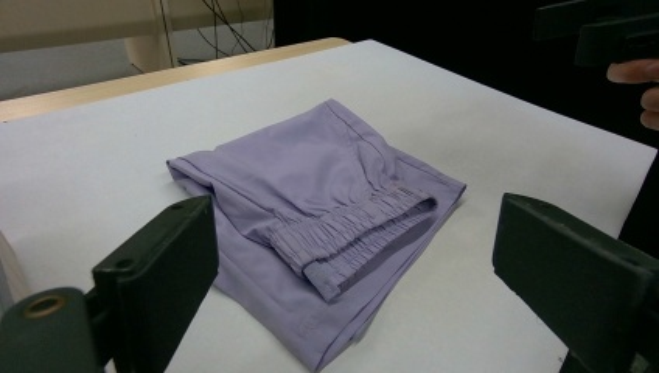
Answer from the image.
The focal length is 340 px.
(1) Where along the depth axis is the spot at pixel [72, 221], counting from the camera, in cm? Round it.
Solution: 27 cm.
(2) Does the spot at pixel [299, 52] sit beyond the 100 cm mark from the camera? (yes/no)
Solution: No.
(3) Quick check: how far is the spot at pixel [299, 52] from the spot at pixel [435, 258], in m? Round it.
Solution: 0.50 m.
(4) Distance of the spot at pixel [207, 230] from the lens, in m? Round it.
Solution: 0.08 m.
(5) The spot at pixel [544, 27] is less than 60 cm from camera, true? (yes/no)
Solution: Yes.
